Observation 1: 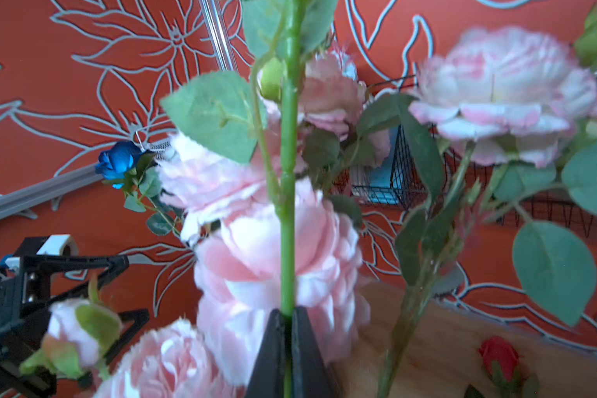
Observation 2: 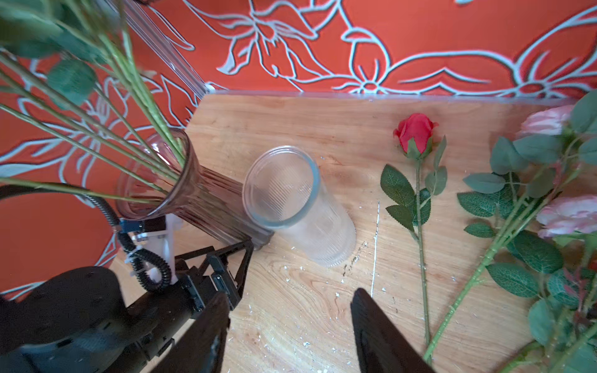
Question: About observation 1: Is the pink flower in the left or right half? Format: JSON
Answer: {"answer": "left"}

